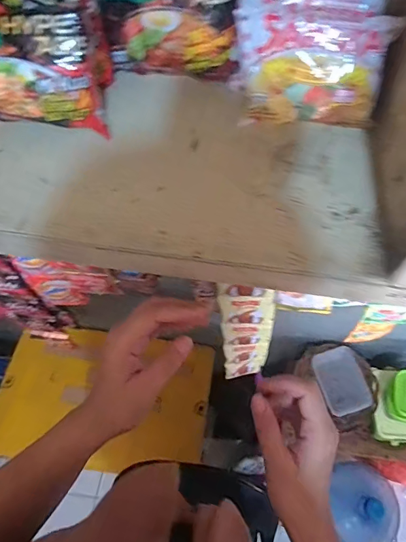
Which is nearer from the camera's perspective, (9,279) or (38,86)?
(38,86)

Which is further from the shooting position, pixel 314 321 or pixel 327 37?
pixel 314 321

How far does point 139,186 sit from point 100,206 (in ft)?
0.12

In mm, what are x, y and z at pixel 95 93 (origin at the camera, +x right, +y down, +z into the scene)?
(-95, -157, 346)

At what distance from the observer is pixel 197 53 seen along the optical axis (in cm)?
36.2

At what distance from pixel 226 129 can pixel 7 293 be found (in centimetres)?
59.5

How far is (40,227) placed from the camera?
1.087 feet

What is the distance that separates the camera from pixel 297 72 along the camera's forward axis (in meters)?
0.34

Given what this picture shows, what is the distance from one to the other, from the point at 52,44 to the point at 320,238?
10.50 inches

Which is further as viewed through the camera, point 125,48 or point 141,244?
point 125,48

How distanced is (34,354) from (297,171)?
1341 mm

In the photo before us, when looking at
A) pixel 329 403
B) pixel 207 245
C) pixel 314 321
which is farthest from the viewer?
pixel 314 321

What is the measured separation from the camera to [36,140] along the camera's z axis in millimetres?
365

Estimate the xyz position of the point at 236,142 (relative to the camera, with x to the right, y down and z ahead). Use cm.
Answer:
(3.2, -12.2, 36.4)

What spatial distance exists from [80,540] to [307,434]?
185 millimetres

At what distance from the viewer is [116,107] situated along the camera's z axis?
1.256ft

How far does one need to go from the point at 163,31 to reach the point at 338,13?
158mm

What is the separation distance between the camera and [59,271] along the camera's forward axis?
681 mm

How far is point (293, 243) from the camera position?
0.32 meters

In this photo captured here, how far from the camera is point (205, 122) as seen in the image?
37.3 centimetres

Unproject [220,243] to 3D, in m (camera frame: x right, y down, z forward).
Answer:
(0.015, -0.023, 0.318)

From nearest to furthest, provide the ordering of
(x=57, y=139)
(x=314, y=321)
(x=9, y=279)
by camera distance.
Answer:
(x=57, y=139) → (x=9, y=279) → (x=314, y=321)

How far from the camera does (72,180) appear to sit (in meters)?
0.34
